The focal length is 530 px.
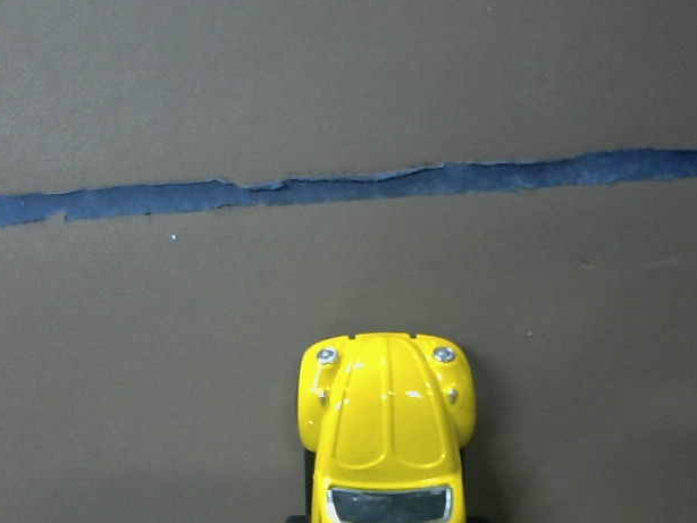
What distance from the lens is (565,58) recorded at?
0.510 ft

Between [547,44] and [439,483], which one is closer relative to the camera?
[439,483]

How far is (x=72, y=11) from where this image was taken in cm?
16.5

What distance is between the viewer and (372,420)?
12.3 centimetres

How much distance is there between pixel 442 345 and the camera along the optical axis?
140 millimetres

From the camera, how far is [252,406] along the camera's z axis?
0.526ft

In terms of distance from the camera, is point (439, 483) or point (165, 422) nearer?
point (439, 483)

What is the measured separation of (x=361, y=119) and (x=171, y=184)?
0.200 feet

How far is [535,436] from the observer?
155 millimetres

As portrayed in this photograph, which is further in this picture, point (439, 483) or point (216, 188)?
point (216, 188)

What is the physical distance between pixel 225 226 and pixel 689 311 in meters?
0.139

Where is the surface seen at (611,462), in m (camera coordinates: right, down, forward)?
(0.077, 0.059, 0.154)

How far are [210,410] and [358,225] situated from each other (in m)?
0.072

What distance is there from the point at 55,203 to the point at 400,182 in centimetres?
10.7

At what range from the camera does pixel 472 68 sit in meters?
0.157

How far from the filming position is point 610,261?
0.506 feet

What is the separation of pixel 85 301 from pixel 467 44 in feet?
0.458

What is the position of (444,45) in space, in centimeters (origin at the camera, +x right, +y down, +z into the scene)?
(2.9, -6.4, 15.8)

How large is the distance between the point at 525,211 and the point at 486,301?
0.095ft

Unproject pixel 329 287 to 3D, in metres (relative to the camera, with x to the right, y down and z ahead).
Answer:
(-0.006, 0.008, 0.159)

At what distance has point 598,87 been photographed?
155 mm
